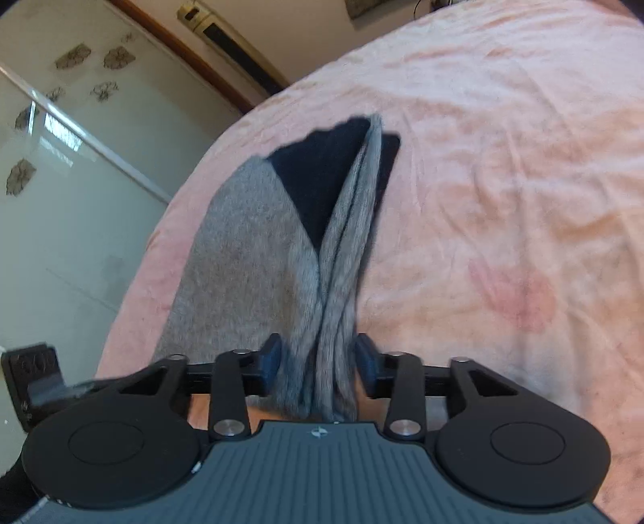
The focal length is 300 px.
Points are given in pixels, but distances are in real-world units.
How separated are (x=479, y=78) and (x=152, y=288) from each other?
1.793 feet

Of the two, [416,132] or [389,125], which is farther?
[389,125]

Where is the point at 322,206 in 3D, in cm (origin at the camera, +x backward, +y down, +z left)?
(-19.8, -4.2, -0.3)

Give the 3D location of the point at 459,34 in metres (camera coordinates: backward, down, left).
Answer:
(-0.275, -0.315, -0.188)

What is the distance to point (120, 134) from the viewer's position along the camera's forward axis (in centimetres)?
85.0

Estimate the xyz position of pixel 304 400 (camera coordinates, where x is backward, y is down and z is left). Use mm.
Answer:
(-129, 60, 6)

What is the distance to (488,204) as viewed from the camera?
0.149 meters

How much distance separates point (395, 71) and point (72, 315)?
3.119ft

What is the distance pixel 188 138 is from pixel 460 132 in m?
1.229

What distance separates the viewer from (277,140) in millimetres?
435

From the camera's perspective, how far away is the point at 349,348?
5.48 inches

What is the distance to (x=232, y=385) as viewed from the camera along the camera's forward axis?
0.235 feet

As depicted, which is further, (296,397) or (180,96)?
(180,96)

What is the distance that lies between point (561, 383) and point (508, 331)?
0.035 meters

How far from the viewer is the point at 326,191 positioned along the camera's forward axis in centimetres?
20.2

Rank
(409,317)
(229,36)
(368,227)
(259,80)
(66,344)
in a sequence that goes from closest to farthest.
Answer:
(409,317) → (368,227) → (66,344) → (229,36) → (259,80)

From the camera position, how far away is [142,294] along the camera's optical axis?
1.619 ft

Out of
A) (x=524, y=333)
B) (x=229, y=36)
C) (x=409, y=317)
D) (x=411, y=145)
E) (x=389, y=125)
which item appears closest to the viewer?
(x=524, y=333)

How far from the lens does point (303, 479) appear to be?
44mm

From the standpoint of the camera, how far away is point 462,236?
0.501 ft

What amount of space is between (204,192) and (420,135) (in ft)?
1.463

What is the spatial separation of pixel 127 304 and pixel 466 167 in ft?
2.075

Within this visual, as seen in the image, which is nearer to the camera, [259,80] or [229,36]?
[229,36]
